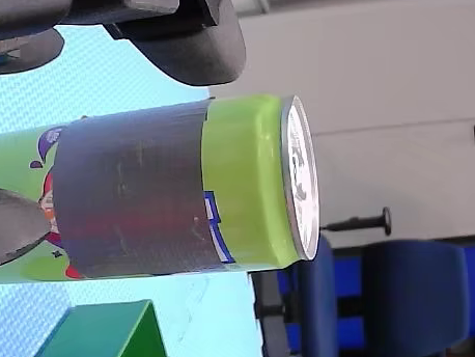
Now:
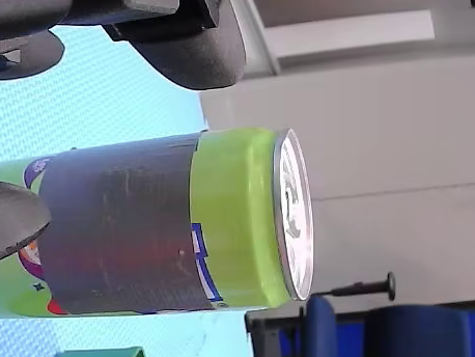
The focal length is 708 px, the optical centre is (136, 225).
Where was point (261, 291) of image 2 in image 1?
[272, 252]
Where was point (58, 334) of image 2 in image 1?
[69, 291]
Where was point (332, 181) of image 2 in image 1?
[325, 117]
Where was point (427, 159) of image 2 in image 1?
[419, 95]
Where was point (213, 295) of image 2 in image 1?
[226, 257]
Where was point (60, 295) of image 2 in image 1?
[78, 261]
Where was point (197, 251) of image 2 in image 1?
[210, 217]
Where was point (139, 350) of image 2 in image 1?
[149, 302]
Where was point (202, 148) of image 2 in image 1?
[212, 118]
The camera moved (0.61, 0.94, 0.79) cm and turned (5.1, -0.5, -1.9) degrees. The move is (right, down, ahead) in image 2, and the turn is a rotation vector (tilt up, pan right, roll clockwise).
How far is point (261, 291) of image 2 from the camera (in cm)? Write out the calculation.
Same point in image 1: (272, 252)
Lens distortion: small
With the camera's turn undone = (272, 252) rotated by (-5.1, 0.5, 1.9) degrees = (277, 320)
Disparity in y = 320 - 291 = 29 px
Pixels from centre = 320 - 225 = 95 px
Depth = (focal length * move down - pixels from centre * move ahead) / disparity = (708 * 0.94 - 95 * 0.79) / 29 = (665.52 - 75.05) / 29 = 590.47 / 29 = 20.4 cm
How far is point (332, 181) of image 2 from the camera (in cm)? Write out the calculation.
Same point in image 1: (325, 117)
Lens distortion: too large to triangulate
Depth by eye ~ 247.8 cm
